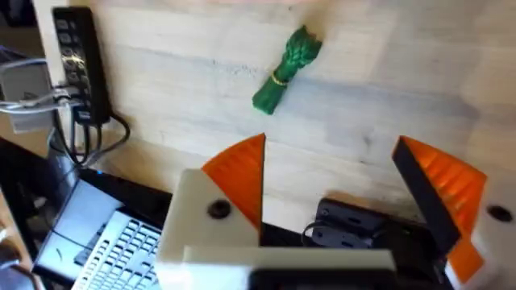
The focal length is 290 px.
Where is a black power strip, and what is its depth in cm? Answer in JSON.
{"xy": [81, 65], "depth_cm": 41.8}
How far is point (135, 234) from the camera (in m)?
0.486
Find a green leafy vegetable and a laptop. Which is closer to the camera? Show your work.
Green leafy vegetable: at (287, 68), depth ≈ 30.3 cm
Laptop: at (96, 241), depth ≈ 53.1 cm
Comparison: 30.3 < 53.1
Closer: green leafy vegetable
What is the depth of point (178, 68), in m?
0.386
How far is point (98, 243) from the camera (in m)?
0.523
